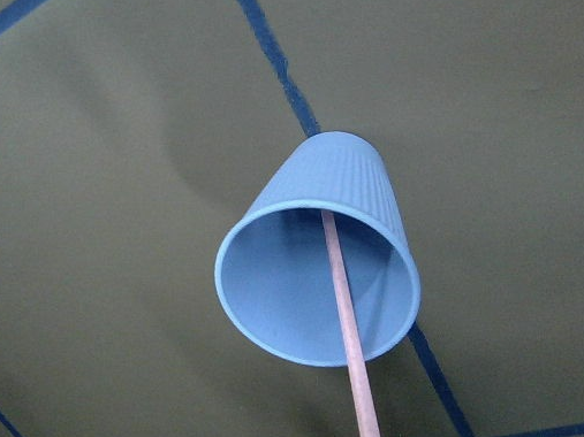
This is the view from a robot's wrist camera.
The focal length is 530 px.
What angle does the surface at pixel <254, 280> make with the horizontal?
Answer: 78 degrees
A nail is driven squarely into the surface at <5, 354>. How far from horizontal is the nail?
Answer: 90 degrees
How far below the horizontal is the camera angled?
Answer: 60 degrees
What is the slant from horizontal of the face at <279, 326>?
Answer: 85 degrees
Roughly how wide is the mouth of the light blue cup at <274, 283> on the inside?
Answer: 0.077 m
